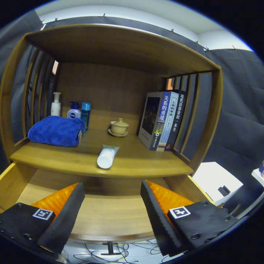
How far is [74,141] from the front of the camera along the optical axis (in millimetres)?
333

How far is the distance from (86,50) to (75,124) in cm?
32.2

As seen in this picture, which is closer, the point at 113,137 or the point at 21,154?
the point at 21,154

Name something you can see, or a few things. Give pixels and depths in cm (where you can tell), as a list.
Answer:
- saucer (118,134): 54.5 cm
- countertop (139,161)
- white box (216,179)
- folded blue towel (56,131): 31.7 cm

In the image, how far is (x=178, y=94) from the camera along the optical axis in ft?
1.353

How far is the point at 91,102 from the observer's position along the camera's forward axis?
570 mm

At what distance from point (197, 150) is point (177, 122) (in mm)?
156

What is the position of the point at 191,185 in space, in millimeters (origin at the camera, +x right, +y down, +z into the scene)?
(198, 187, 311)

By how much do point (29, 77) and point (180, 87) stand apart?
0.582 meters

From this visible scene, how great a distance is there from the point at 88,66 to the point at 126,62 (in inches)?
7.68

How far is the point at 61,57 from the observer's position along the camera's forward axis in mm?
349

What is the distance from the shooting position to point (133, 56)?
370 mm

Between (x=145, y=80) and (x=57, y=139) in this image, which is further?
(x=145, y=80)

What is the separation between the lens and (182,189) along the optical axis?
34.4cm

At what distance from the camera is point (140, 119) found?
0.675m

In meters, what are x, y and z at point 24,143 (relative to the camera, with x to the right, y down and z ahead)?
(-0.326, 0.036, 0.257)

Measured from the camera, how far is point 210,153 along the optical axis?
1199 mm

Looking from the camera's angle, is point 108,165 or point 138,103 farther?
point 138,103
